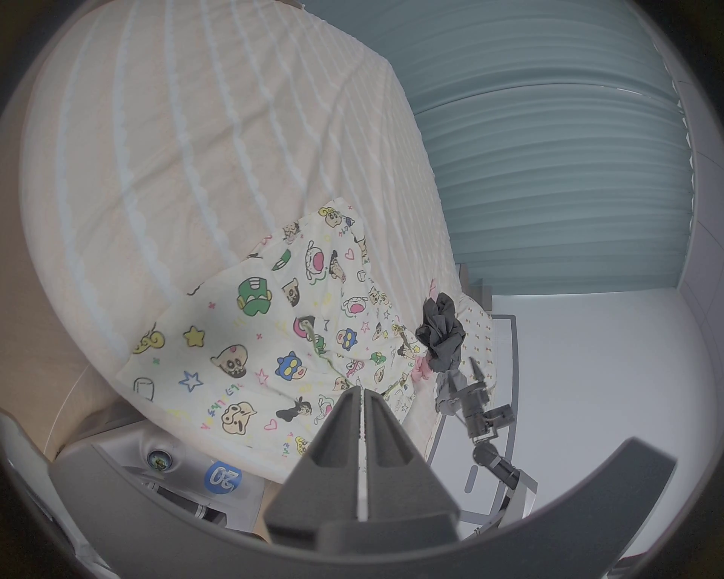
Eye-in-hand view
Q1. Please tell me the depth of the spot at (429,268) as seen from the camera. Give it in centimeters. Roughly is fine.
A1. 83 centimeters

Q2. What's the depth of the spot at (206,439) in this frame in centimeters? Roughly is fine.
A2. 16 centimeters

Q3. Looking at this photo, what's the depth of the spot at (523,303) in centimeters? Roughly is fine.
A3. 148 centimeters

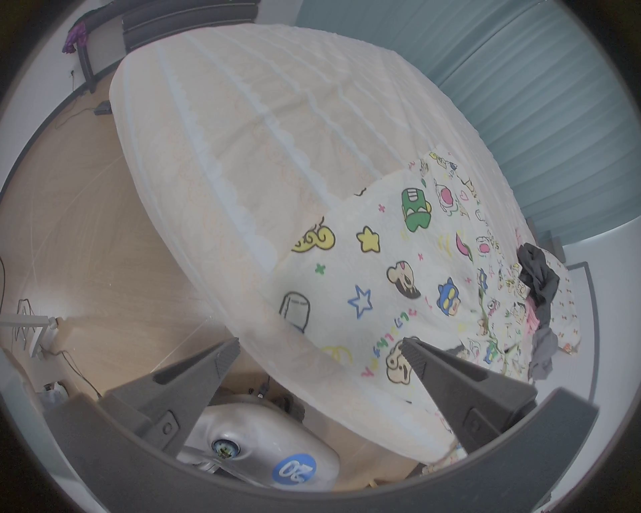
Q4. Please tell me the depth of the spot at (207,115) as seen from the camera. Give it in centimeters. Roughly is fine.
A4. 13 centimeters

Q5. What's the depth of the spot at (377,297) in this frame in centimeters? Roughly is fine.
A5. 14 centimeters

Q6. Looking at this photo, what's the depth of the spot at (467,195) in centimeters? Roughly is fine.
A6. 25 centimeters

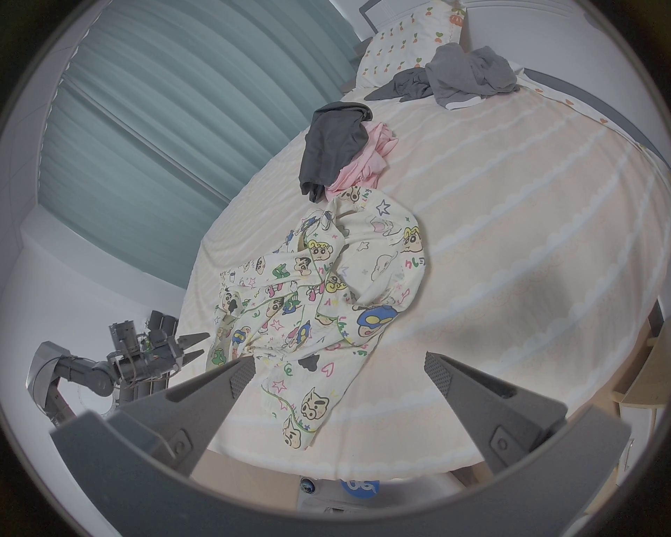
Q7. Please tell me the depth of the spot at (366,310) as seen from the camera. Give it in centimeters. Roughly is fine.
A7. 20 centimeters

Q8. What's the depth of the spot at (214,215) in this frame in centimeters? Roughly is fine.
A8. 153 centimeters

Q9. Looking at this photo, what's the depth of the spot at (377,253) in centimeters? Roughly is fine.
A9. 26 centimeters

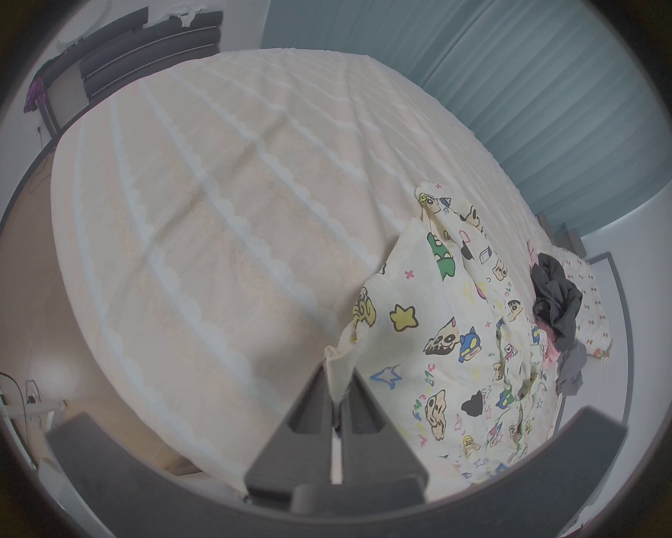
Q10. Please tell me the depth of the spot at (398,185) as seen from the camera. Give it in centimeters. Roughly is fine.
A10. 25 centimeters

Q11. What's the depth of the spot at (466,220) in this frame in centimeters? Roughly is fine.
A11. 23 centimeters

Q12. Looking at this photo, what's the depth of the spot at (178,238) in centimeters? Roughly is fine.
A12. 13 centimeters

